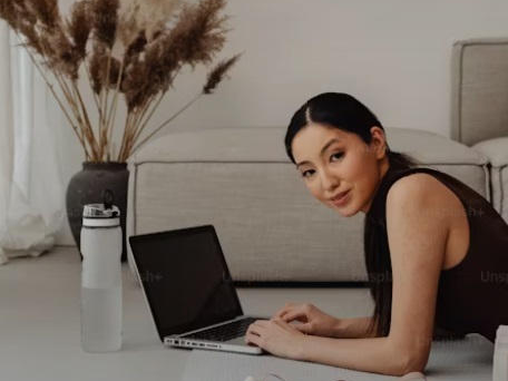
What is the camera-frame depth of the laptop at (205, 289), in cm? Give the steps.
Edges: (129, 238), (260, 353)
Physical span across the view ≈ 39.0 cm
Span in the image = √((260 − 129)² + (353 − 238)²) = 174 px
Focal length ≈ 1160 px
Distance = focal length × physical span ÷ span in the image = 1160 × 39.0 ÷ 174 = 260.0 cm
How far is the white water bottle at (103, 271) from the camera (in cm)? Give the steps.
Edges: (103, 192), (102, 352)
Physical span across the view ≈ 33.5 cm
Span in the image = √((103 − 102)² + (352 − 192)²) = 160 px
Distance = focal length × physical span ÷ span in the image = 1160 × 33.5 ÷ 160 = 242.9 cm
